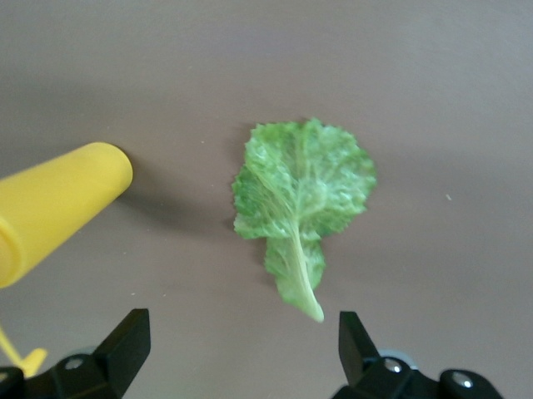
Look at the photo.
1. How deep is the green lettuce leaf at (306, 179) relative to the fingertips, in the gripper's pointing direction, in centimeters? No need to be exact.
10
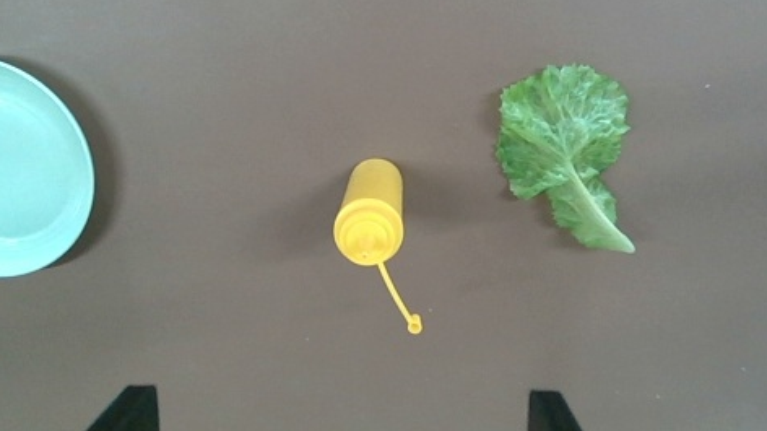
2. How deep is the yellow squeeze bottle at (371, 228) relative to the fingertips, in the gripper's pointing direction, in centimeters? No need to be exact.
25
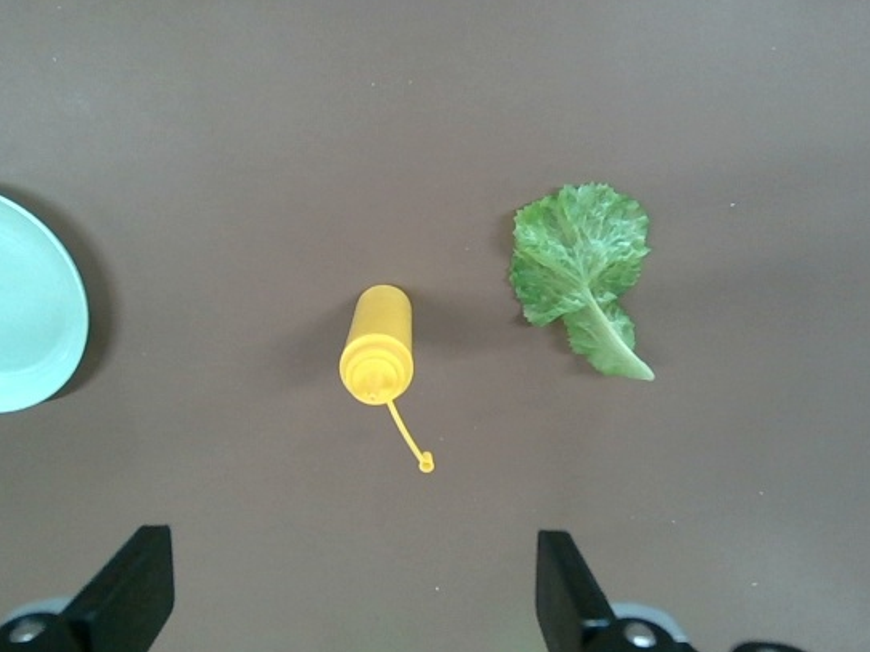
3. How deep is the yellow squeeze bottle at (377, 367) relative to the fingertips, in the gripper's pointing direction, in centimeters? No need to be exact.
22
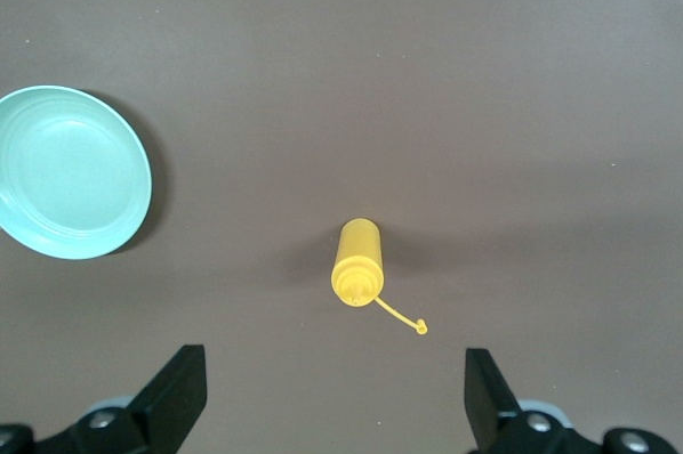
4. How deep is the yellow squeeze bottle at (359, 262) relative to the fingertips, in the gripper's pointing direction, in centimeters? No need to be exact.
22
